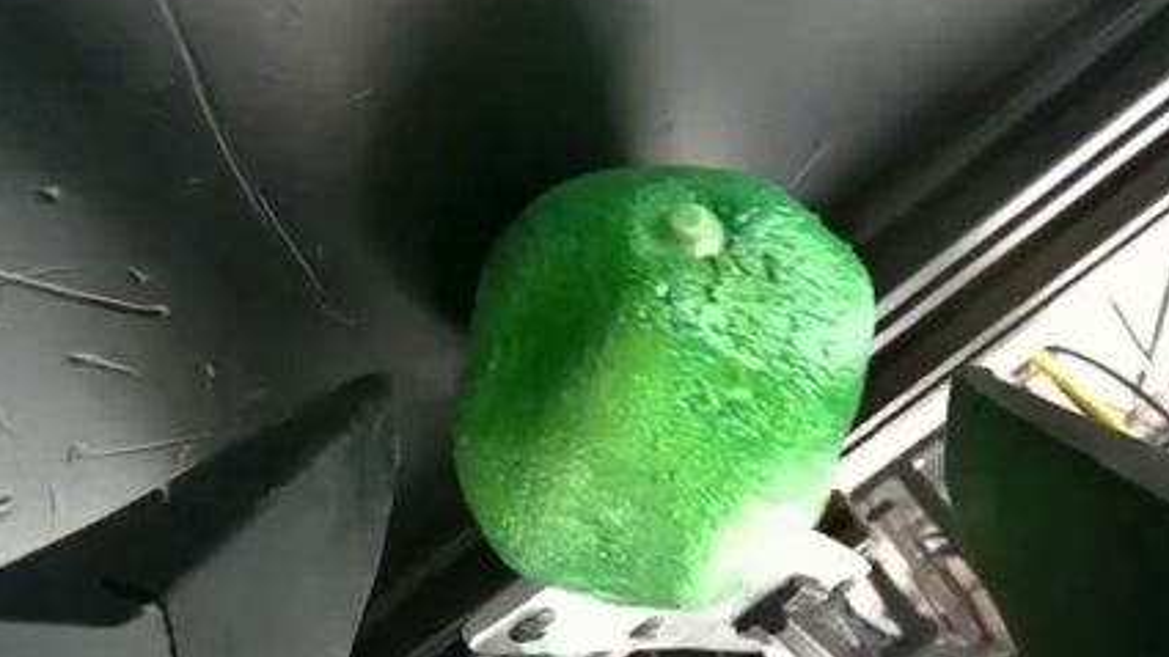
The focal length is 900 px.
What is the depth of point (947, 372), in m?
0.19
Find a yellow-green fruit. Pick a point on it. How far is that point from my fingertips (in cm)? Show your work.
Where the fingertips would meet: pixel (687, 420), depth ≈ 10.9 cm
Yellow-green fruit: pixel (675, 298), depth ≈ 9.9 cm
Ahead = object depth - fingertip depth = 9.9 - 10.9 = -1.0 cm
Right of the fingertips ≈ -0.2 cm
Down from the fingertips ≈ -1.5 cm
Straight-line distance = sqrt(ahead^2 + right^2 + down^2) = sqrt((-1.0)^2 + (-0.2)^2 + (-1.5)^2) = 1.8 cm
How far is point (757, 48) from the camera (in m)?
0.13
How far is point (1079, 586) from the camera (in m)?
0.08
